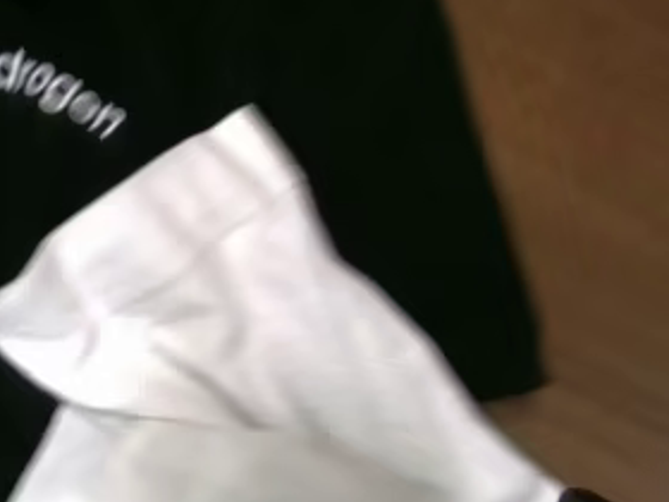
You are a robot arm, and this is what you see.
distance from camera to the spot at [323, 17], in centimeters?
Approximately 25.0 centimeters.
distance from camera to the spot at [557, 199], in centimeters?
Approximately 28.1 centimeters.
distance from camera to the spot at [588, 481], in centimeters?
Approximately 26.4 centimeters.
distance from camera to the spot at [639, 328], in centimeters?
Approximately 28.2 centimeters.
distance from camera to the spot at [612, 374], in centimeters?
Approximately 27.5 centimeters.
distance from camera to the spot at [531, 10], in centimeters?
Approximately 29.3 centimeters.
